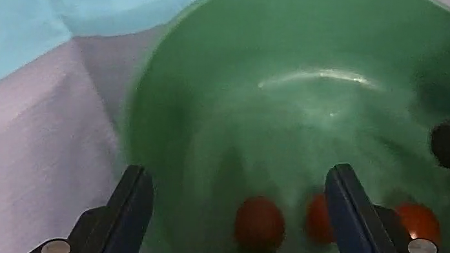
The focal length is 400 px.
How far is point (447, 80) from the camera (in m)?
0.23
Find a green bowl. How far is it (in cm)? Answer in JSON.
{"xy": [286, 77], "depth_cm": 25.5}
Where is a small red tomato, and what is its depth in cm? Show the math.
Position in the image: (257, 220)
Edge pixels: (234, 226), (285, 226)
Apparent size = 285 - 234 = 51 px
Actual size ≈ 2.4 cm
Distance from the camera = focal length × actual size / apparent size = 400 × 2.4 / 51 = 18.8 cm
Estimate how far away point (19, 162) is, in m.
0.20
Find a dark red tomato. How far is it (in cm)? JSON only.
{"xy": [315, 212], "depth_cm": 19.4}
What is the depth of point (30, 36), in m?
0.28
